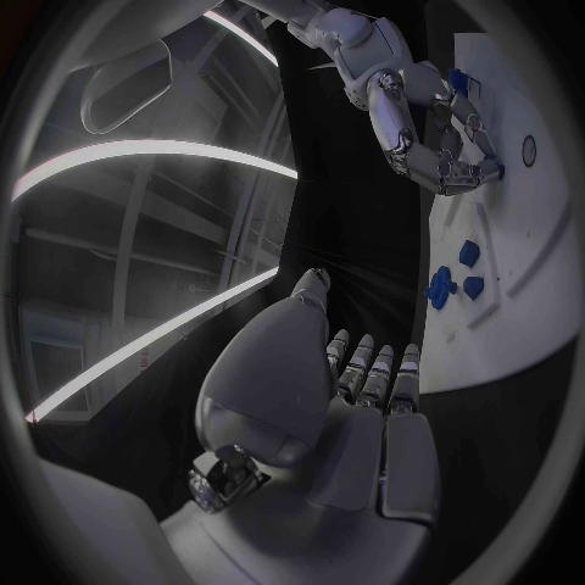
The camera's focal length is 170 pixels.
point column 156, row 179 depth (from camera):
1.42 meters
